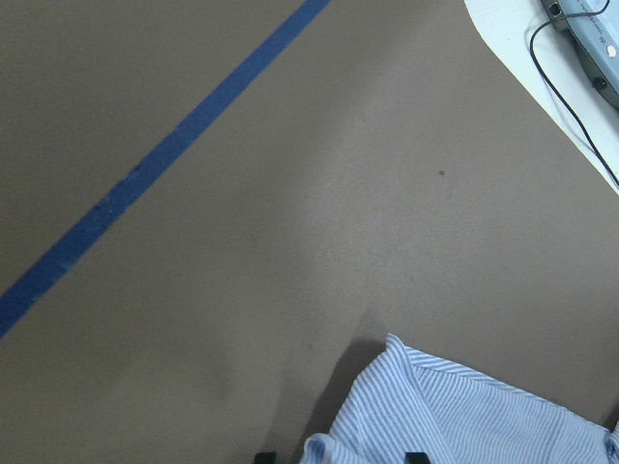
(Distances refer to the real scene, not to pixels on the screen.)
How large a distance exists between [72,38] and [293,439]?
19.8 centimetres

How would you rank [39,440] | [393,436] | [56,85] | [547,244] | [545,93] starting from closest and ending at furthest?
[39,440]
[56,85]
[393,436]
[547,244]
[545,93]

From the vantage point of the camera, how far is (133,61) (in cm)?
20.2

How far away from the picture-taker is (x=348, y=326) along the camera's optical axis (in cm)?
22.3

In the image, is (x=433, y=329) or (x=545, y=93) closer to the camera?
(x=433, y=329)

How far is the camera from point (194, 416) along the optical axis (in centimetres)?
18.2

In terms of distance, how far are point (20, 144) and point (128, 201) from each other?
44mm

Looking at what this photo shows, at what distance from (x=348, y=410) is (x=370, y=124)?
153 mm

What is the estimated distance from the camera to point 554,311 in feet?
0.966

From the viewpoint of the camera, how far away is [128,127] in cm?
19.4

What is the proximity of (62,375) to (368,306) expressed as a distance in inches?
5.43

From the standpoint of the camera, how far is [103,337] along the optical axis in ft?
0.566

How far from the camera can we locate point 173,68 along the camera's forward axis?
21.0 cm

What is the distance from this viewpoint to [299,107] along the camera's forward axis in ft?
0.777

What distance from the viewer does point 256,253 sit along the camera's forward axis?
209 mm

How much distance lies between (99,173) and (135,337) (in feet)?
0.225

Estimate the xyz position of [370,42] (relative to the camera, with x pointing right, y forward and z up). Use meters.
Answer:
(0.037, 0.270, 0.116)

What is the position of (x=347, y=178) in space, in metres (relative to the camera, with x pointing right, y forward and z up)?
(0.020, 0.241, 0.030)

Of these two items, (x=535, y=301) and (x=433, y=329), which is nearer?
(x=433, y=329)

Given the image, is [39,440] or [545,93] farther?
[545,93]

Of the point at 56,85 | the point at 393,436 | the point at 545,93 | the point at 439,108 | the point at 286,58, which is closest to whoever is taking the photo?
the point at 56,85

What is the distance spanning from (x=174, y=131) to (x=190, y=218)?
0.041 m

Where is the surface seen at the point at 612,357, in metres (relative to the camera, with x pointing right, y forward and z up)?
(0.211, 0.313, -0.086)
